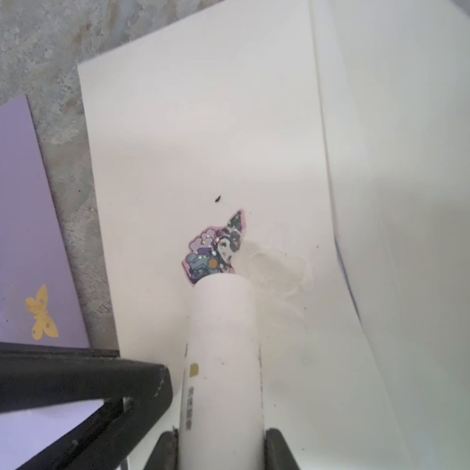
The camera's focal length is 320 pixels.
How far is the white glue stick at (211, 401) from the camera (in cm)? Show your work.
Real span ~ 2.3 cm
Edge pixels: (181, 401), (262, 401)
Apparent span = 262 - 181 = 81 px
Distance from the camera = focal length * real span / apparent span = 320 * 2.3 / 81 = 9.1 cm
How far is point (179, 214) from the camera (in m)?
0.141
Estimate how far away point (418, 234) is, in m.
0.111
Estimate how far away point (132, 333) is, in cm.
14.7
